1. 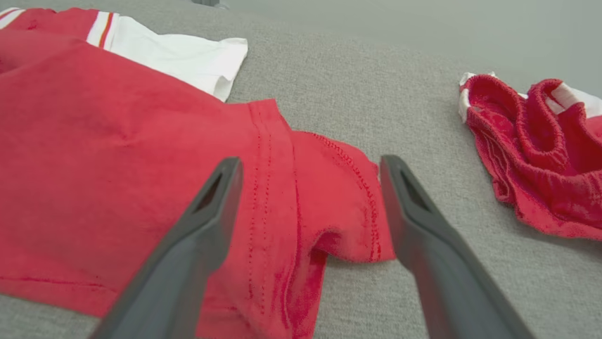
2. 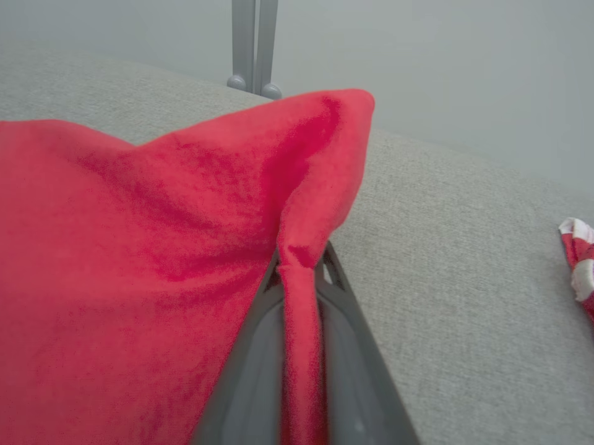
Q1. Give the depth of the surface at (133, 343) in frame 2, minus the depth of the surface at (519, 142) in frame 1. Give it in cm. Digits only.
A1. -12.4

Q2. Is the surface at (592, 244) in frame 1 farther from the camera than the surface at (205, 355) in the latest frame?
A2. yes

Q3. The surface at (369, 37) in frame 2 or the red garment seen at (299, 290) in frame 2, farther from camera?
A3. surface at (369, 37) in frame 2

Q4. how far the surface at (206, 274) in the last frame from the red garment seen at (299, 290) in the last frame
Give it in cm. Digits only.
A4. 7.5

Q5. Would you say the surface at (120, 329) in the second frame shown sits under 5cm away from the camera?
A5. no

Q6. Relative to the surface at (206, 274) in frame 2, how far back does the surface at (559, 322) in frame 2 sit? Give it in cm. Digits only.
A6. 3.4

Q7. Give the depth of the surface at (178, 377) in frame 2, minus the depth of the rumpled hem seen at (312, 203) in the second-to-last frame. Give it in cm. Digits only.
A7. -4.0

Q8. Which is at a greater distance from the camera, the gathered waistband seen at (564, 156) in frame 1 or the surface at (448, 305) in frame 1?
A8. gathered waistband seen at (564, 156) in frame 1

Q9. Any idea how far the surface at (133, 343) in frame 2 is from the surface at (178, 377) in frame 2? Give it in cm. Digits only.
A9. 2.3

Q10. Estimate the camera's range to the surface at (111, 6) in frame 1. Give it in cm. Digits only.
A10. 32.6

